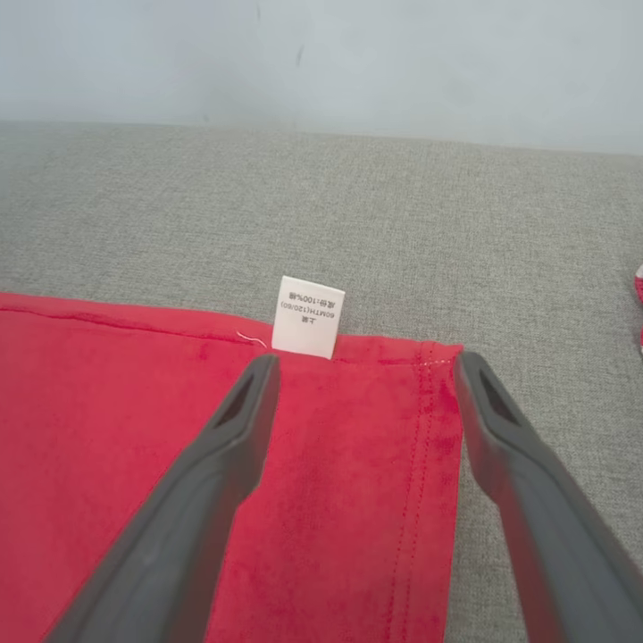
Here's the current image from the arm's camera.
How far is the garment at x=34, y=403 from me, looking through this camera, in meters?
0.176 meters
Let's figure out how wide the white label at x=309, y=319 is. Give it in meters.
0.026 meters
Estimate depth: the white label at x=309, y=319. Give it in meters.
0.176 meters
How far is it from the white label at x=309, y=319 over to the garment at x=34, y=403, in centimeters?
11.8 centimeters
